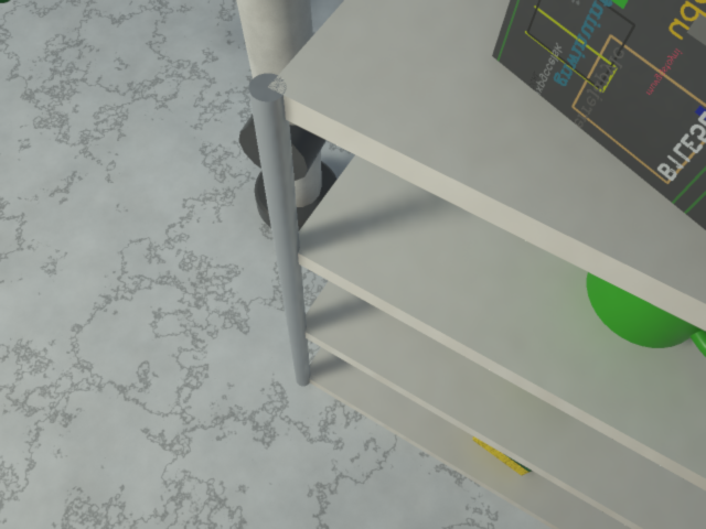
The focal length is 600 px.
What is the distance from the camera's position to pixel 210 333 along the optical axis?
2.283ft

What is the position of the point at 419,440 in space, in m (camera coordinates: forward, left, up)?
(0.635, -0.070, -0.185)

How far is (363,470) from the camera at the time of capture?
635 millimetres

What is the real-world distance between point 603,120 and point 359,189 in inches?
7.82

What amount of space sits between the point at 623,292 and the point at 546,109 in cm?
14.0

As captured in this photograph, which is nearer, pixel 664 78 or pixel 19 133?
pixel 664 78

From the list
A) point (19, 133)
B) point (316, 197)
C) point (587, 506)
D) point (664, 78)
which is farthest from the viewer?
point (19, 133)

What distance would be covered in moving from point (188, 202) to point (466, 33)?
557mm

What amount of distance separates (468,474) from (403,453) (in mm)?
70

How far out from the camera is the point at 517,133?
25.8cm

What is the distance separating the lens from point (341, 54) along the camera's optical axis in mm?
275

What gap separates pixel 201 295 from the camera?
71.6 centimetres

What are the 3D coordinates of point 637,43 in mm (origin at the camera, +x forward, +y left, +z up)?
(216, -101, 79)

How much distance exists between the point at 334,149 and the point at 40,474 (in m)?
0.516

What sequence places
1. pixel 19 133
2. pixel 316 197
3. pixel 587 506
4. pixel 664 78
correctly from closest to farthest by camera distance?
1. pixel 664 78
2. pixel 587 506
3. pixel 316 197
4. pixel 19 133

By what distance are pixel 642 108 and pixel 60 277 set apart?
0.676m

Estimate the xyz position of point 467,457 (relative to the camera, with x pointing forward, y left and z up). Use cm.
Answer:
(62.9, -11.9, -20.2)

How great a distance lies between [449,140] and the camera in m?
0.255

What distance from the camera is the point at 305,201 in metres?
0.727

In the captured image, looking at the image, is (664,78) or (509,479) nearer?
(664,78)

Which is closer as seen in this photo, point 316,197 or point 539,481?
point 539,481

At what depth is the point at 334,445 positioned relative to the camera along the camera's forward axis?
64.5 centimetres

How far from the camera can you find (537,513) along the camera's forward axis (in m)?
0.608
